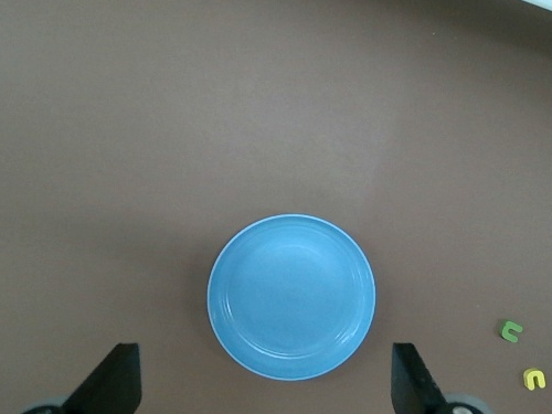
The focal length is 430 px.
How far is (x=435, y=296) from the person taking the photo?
1.753 ft

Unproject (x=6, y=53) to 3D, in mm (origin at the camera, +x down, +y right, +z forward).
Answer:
(-181, -317, 505)

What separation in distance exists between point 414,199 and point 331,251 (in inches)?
4.83

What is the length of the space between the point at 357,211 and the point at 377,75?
16.9cm

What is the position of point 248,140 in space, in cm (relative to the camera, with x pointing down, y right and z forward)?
(-8.0, -3.2, 51.8)

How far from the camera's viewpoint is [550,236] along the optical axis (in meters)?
0.53

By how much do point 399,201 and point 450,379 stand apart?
238mm

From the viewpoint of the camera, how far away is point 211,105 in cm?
51.4

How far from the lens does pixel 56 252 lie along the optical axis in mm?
521

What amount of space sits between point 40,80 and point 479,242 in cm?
57.1

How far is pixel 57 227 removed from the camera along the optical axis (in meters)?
0.52

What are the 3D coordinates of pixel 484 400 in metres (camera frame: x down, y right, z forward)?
(0.248, 0.268, 0.545)

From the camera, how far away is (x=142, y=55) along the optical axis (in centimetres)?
50.8

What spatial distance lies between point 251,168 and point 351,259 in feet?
0.54

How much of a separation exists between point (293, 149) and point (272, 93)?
7.3 centimetres

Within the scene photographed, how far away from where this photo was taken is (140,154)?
0.52 meters

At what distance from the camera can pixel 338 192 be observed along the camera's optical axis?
1.719ft

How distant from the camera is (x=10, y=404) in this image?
0.53 m
